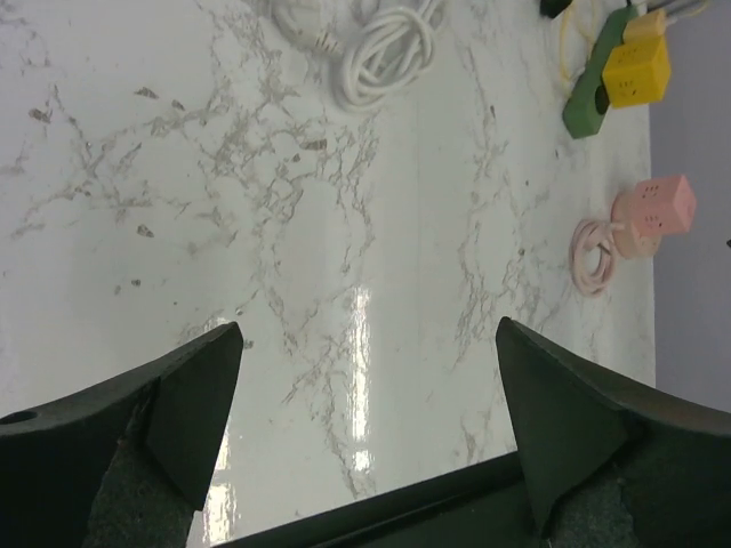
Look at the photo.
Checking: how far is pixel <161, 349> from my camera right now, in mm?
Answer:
Close to 293 mm.
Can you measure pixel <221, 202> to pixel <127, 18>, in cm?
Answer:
Somewhere around 13 cm.
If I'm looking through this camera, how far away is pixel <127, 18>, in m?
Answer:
Approximately 0.29 m.
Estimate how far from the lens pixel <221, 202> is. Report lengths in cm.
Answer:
It's 32 cm away.
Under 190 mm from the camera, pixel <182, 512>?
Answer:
Yes
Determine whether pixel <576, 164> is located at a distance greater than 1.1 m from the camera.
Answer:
No
